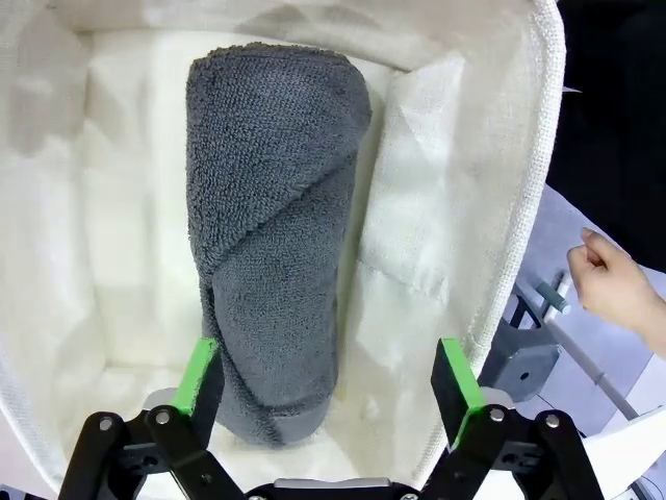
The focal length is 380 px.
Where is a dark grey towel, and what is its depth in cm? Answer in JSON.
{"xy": [278, 115], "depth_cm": 13.2}
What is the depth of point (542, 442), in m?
0.08
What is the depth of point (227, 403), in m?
0.19
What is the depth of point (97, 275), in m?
0.22
